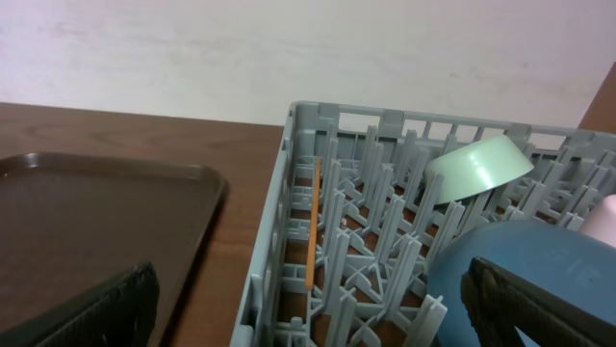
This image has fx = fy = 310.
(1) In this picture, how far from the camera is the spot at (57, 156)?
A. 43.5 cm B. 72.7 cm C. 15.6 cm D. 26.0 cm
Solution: A
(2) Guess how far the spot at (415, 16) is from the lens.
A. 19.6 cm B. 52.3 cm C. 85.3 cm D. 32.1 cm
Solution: B
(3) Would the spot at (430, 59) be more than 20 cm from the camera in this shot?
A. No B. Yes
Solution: B
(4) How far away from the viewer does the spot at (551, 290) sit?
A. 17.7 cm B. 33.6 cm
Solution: A
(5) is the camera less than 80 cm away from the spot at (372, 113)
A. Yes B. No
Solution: A
